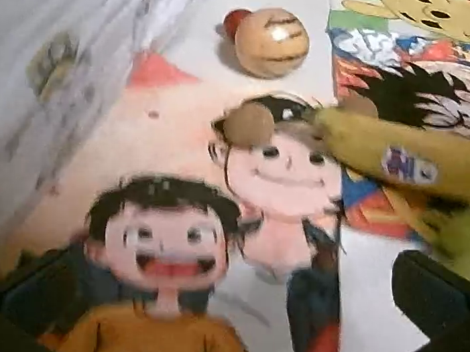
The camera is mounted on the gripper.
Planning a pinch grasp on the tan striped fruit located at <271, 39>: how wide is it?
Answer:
5.5 cm
